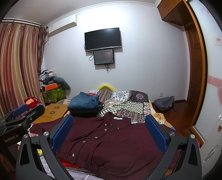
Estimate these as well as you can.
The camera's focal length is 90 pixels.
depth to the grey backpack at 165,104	143 centimetres.
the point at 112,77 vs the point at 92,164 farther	The point at 112,77.
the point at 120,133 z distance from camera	44 centimetres.
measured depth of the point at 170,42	132 centimetres.
